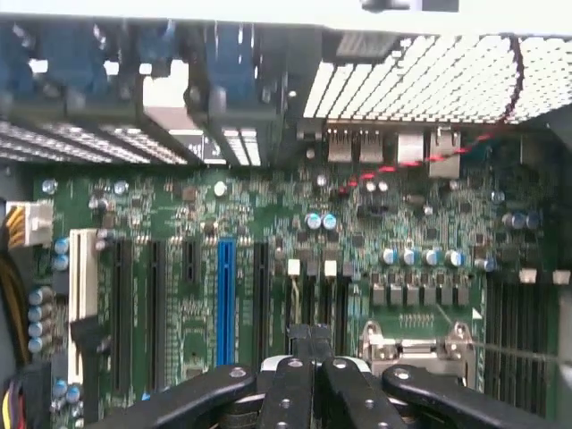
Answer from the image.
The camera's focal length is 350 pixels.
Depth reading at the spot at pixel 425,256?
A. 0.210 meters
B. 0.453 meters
A. 0.210 meters
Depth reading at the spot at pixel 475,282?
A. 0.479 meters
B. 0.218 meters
B. 0.218 meters
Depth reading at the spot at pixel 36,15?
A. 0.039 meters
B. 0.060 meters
B. 0.060 meters
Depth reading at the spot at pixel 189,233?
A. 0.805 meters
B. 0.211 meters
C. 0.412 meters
B. 0.211 meters
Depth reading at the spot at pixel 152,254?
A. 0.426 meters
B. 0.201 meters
B. 0.201 meters
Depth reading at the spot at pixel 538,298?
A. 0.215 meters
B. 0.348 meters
A. 0.215 meters
